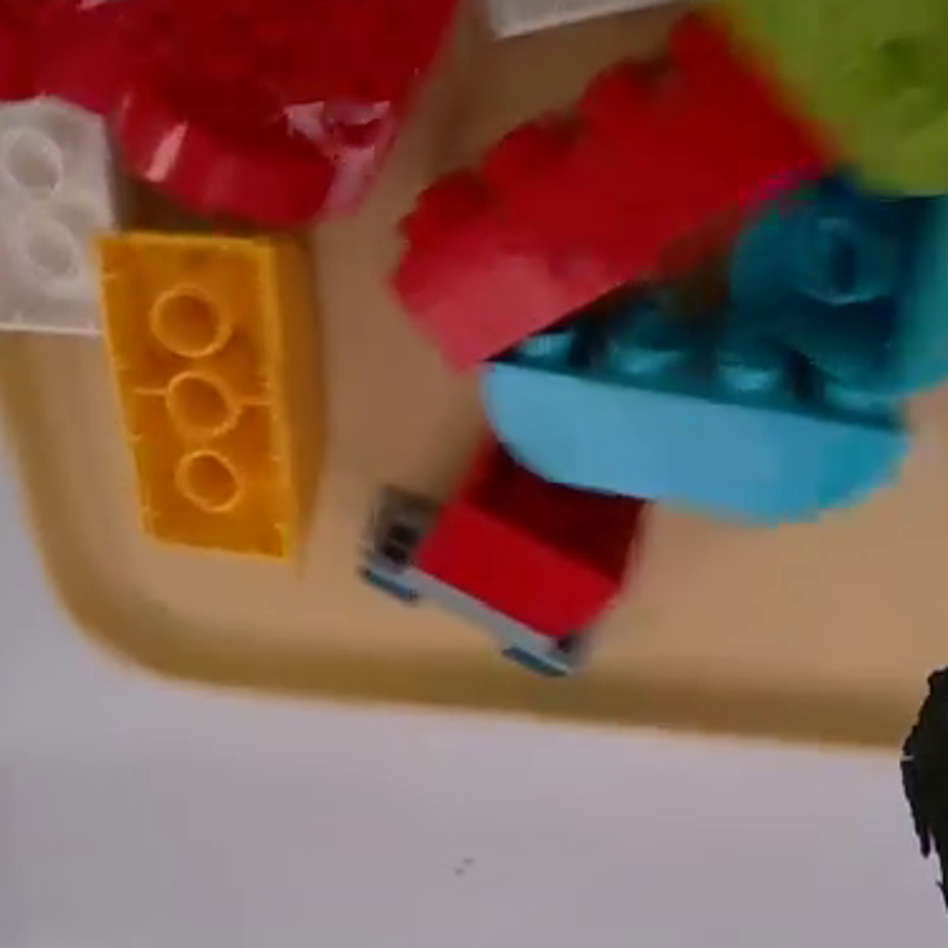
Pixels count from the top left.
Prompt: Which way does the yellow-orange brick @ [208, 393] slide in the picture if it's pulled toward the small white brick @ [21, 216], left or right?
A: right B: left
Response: B

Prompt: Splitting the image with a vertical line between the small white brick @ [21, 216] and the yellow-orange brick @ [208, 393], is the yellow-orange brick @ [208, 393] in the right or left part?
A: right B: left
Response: A

